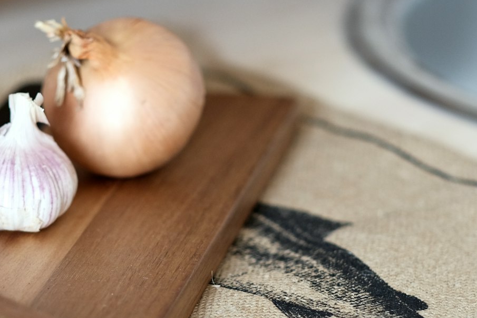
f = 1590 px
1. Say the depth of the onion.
roughly 85.6 cm
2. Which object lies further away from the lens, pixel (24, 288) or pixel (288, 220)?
pixel (288, 220)
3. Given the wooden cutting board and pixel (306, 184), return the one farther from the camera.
pixel (306, 184)
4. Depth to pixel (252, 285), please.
roughly 84.3 cm
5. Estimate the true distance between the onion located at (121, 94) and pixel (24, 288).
roughly 12.9 cm
